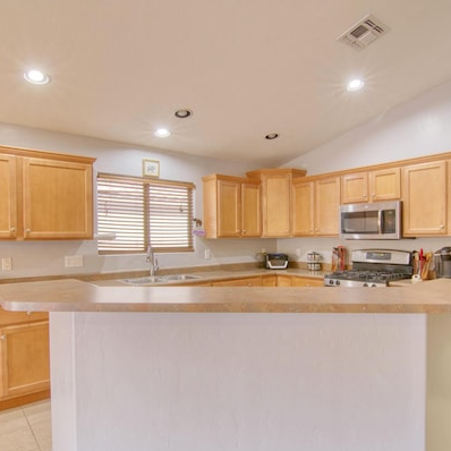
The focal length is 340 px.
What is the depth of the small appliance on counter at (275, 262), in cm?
490.6
